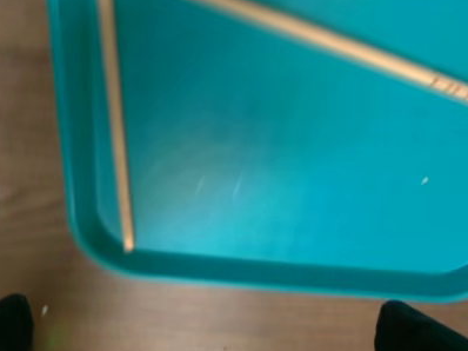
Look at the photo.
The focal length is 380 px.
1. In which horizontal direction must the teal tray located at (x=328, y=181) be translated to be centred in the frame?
left
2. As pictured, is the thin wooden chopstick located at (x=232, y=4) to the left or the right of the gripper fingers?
right
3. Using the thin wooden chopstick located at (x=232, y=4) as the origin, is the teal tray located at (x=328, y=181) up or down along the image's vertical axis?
down
